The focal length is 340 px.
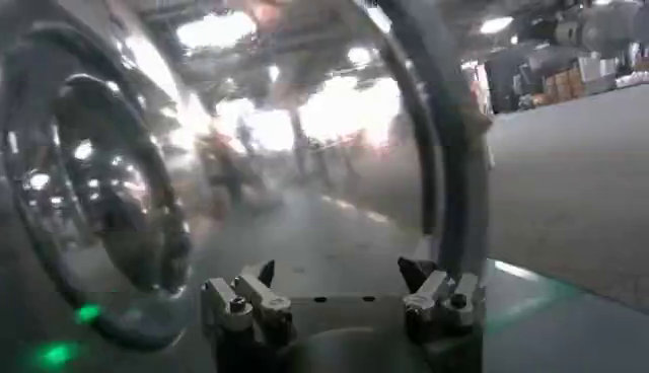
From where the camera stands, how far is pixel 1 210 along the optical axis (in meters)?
0.325
